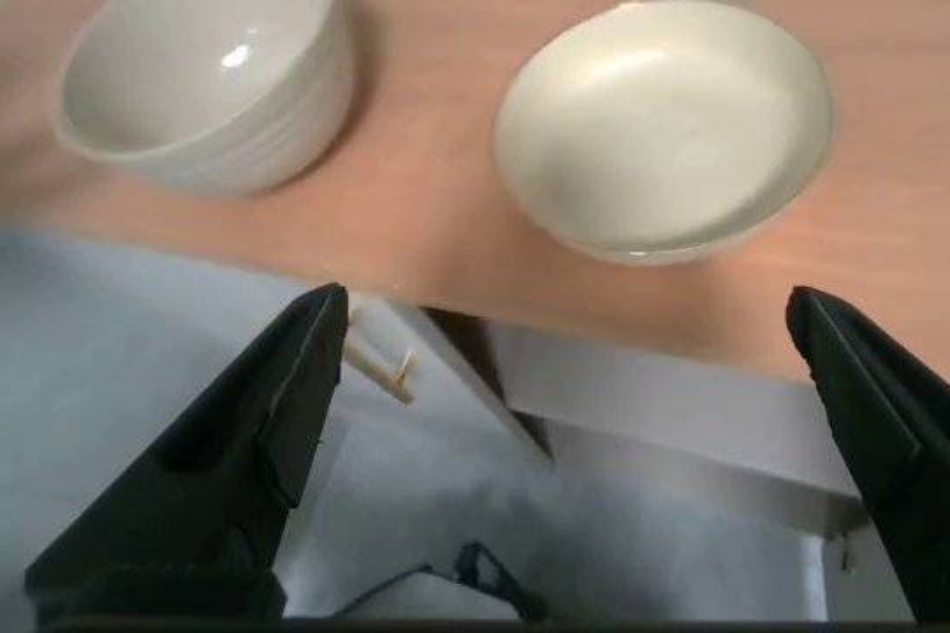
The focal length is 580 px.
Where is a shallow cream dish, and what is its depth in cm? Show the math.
Position in the image: (664, 125)
Endpoints: (517, 201), (811, 54)
Size in pixels = √((811 − 517)² + (201 − 54)²) = 329 px
Physical size ≈ 15.7 cm
Distance = focal length × physical size ÷ size in pixels = 580 × 15.7 ÷ 329 = 27.7 cm
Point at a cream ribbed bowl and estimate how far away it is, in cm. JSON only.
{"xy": [206, 87], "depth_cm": 33.6}
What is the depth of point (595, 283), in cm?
27.2
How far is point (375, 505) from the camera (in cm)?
102.7
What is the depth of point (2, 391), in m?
0.54
